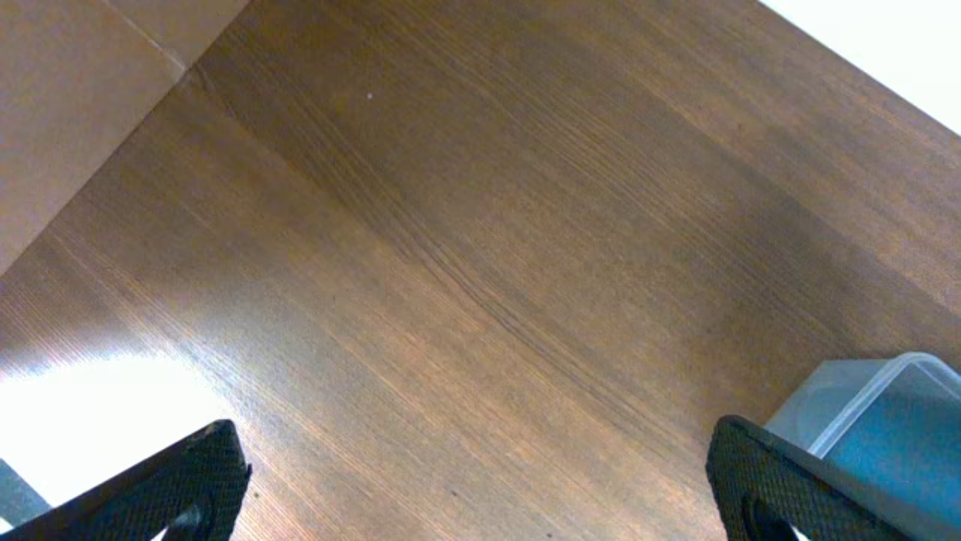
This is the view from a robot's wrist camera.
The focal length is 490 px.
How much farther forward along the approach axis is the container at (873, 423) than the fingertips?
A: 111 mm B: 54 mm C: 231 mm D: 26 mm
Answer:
C
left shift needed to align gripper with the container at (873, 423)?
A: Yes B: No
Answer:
B
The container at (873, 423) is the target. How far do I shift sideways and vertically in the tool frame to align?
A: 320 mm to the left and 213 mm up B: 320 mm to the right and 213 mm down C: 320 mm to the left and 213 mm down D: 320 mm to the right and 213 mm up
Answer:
B
